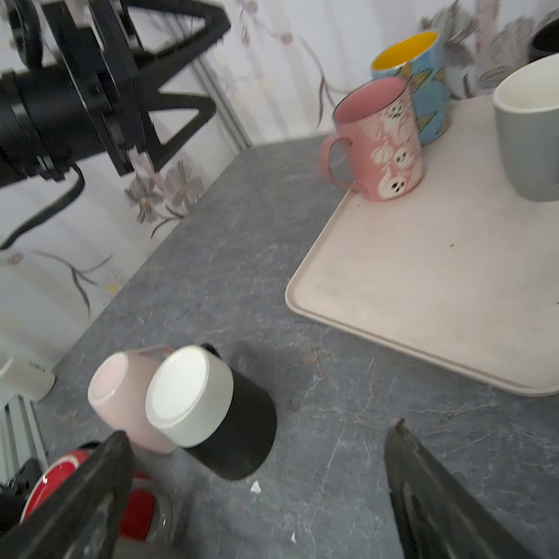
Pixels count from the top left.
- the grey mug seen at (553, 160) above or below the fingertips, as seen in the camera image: Above
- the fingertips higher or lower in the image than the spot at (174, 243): Lower
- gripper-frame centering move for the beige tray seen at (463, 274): 0.203 meters right, then 0.055 meters down
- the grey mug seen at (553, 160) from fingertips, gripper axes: 0.256 meters right, then 0.044 meters up, then 0.215 meters forward
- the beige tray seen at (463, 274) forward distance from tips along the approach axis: 0.207 meters
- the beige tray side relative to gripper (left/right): Right
